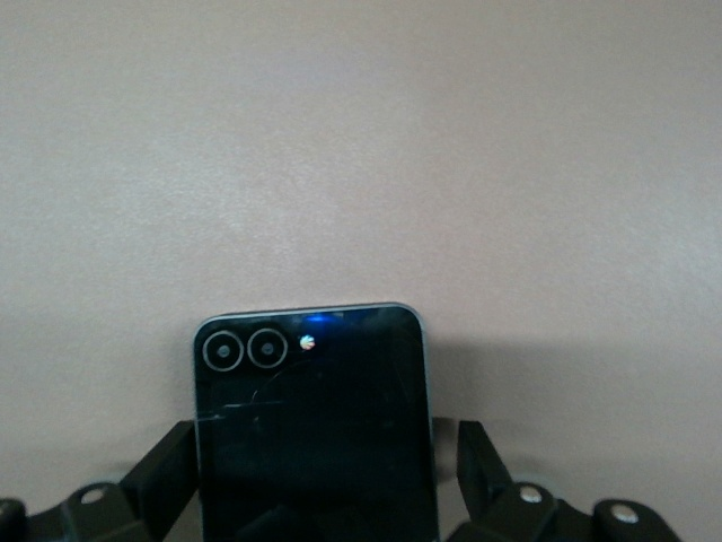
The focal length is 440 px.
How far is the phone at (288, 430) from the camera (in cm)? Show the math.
Actual span ≈ 7.2 cm
Endpoints: (196, 436), (430, 421)
Apparent span = sqrt((430 - 196)^2 + (436 - 421)^2) = 234 px
Depth = focal length * actual span / apparent span = 440 * 7.2 / 234 = 13.5 cm
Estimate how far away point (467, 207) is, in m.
0.155
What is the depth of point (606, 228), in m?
0.157
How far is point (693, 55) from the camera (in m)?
0.163
